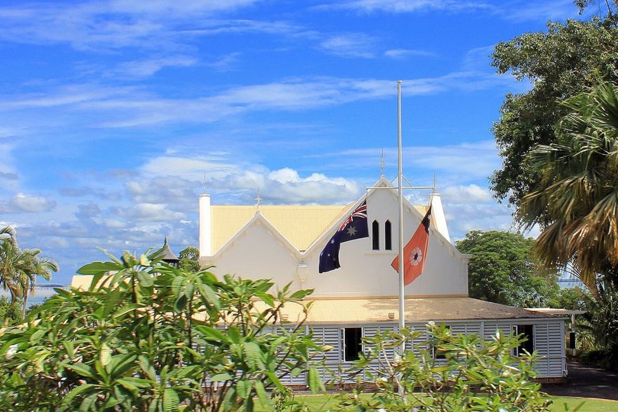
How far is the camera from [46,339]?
7958 mm

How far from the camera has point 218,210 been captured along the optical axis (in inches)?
1814

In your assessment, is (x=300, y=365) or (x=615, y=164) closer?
(x=300, y=365)

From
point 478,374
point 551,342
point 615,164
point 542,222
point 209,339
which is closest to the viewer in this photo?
point 209,339

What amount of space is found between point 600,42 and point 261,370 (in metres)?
25.2

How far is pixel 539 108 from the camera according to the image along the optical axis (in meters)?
31.6

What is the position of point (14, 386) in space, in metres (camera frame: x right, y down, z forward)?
(-2.44, 1.49, 7.88)

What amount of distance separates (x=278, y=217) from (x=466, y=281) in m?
10.5

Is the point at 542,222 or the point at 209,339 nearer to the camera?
the point at 209,339

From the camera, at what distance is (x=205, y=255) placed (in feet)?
143

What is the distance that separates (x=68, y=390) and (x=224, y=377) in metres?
1.47

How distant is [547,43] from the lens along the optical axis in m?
30.6

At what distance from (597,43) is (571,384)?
1411cm

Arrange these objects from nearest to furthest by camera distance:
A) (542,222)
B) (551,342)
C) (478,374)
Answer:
(478,374) → (542,222) → (551,342)

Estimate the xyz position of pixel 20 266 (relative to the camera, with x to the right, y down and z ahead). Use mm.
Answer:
(-14305, 2956, 46575)

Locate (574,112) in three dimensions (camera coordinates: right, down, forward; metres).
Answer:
(4.87, -1.70, 16.08)

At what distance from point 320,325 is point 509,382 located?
2688 cm

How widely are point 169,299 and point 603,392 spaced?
92.7 feet

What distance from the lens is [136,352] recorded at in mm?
7412

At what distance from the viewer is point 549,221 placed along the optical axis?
1655cm

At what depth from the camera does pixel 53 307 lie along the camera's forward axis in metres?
8.12

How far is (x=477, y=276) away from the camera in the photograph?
6368 centimetres
